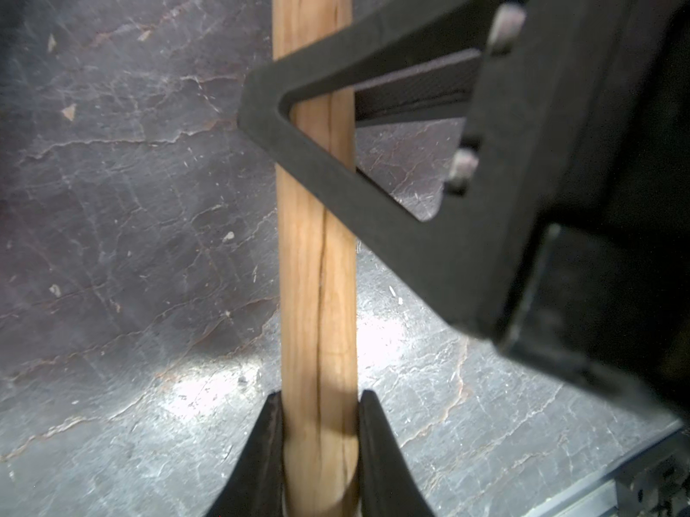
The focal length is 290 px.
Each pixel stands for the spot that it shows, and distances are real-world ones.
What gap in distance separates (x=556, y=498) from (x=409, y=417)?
0.147m

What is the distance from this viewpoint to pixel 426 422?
0.182 metres

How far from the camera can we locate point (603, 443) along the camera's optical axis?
24.2cm

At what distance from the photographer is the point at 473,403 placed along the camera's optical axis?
194mm

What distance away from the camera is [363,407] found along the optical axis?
8.6 cm

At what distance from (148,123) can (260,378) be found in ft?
0.398

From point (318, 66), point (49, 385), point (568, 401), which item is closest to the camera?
point (318, 66)

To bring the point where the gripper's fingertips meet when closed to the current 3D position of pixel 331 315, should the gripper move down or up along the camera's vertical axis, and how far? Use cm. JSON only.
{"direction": "up", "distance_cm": 3.3}

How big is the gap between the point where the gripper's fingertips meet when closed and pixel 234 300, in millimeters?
66

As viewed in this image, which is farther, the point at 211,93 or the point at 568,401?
the point at 568,401

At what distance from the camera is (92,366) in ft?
0.381

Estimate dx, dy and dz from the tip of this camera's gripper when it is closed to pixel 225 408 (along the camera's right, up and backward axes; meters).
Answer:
(-0.050, -0.020, -0.042)

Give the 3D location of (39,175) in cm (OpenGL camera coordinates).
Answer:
(-12.2, 3.1, -10.4)

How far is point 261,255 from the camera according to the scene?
5.42 inches

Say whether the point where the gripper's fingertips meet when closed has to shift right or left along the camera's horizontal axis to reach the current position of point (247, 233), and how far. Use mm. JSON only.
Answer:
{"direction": "left", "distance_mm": 38}

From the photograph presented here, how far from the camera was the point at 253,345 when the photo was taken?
140mm

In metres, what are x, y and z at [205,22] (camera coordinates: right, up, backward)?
(-0.062, 0.097, -0.120)

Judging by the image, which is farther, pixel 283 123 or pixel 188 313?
pixel 188 313

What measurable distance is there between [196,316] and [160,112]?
0.086m

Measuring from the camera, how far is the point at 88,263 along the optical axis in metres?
0.112

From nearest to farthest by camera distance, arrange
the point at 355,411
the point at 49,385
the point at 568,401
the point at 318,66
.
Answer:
the point at 318,66
the point at 355,411
the point at 49,385
the point at 568,401

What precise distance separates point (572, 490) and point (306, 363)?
268mm

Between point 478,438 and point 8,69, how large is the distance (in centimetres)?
29.3

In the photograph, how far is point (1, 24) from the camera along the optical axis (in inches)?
3.75

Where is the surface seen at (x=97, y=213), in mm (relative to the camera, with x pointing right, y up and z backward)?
(-104, 18, -112)

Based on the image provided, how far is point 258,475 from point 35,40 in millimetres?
163
